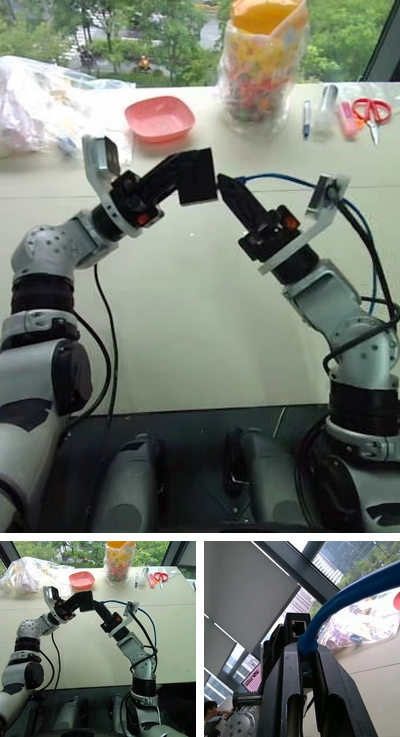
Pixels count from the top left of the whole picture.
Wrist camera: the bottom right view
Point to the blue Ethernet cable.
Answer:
(359, 586)

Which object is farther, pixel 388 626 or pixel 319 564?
pixel 319 564

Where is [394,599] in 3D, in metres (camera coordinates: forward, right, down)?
(0.473, 0.263, -0.113)

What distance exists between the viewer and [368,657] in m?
0.436

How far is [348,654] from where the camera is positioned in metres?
0.539

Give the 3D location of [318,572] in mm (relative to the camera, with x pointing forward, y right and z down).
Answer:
(1419, 147, -586)

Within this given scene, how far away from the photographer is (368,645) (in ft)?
1.561

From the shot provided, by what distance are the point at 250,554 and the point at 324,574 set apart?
69.9 centimetres

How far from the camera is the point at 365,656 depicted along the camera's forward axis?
45.0cm

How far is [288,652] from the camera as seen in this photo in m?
0.080

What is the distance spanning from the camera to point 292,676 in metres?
0.066

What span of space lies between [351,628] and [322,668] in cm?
52.1

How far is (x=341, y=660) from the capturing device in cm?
55.1

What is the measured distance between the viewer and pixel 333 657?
0.076m

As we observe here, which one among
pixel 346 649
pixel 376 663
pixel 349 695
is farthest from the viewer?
pixel 346 649

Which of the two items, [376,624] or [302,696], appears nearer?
[302,696]

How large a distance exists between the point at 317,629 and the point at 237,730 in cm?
22.1

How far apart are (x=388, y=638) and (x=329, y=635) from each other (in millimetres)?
245
